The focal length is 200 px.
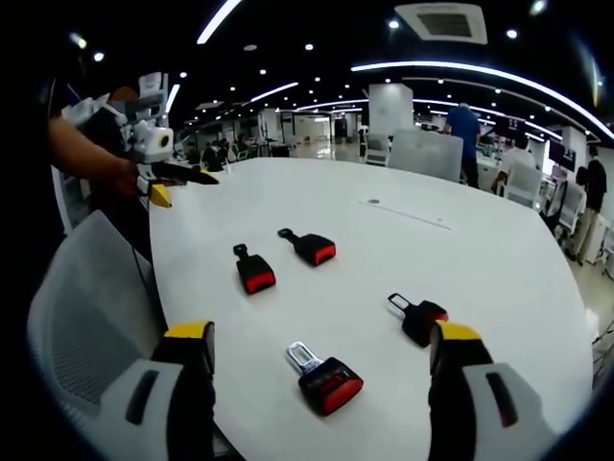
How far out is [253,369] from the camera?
0.589 ft

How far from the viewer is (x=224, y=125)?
5504 mm

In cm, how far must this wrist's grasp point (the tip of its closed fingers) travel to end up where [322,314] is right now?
13.1

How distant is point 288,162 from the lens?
1358mm

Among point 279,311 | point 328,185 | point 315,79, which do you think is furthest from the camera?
point 315,79

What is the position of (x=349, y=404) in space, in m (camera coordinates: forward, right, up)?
(0.141, 0.034, -0.162)

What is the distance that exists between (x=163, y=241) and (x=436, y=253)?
66.5 cm

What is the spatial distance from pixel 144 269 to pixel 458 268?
0.63m

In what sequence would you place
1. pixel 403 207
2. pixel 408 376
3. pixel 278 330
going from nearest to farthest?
pixel 408 376, pixel 278 330, pixel 403 207

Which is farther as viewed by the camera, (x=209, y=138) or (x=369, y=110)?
(x=209, y=138)

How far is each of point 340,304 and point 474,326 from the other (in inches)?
7.86

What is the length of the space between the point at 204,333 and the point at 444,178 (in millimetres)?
1170

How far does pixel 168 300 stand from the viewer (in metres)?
0.26

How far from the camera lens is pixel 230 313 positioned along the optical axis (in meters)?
0.25

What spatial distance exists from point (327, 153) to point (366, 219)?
5.64 m

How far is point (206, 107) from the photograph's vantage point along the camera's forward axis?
15.918 feet

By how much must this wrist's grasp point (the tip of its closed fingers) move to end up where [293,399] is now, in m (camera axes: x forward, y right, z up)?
(0.025, -0.025, -0.099)

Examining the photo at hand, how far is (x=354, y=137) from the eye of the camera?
5625mm

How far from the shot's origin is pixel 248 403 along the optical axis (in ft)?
0.47

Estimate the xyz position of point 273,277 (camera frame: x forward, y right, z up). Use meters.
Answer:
(0.296, -0.061, -0.063)

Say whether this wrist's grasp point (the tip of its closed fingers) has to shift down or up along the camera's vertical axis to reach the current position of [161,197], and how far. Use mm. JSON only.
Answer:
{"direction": "up", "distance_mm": 118}

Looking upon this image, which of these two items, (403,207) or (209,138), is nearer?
(403,207)

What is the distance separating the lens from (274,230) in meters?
0.46

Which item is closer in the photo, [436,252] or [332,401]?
[332,401]

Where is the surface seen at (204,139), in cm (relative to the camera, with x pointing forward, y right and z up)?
(541.8, -361.6, 315.2)

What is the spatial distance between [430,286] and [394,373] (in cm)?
15.9

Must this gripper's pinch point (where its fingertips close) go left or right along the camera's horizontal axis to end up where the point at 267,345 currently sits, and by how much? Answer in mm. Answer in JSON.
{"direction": "left", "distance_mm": 60}
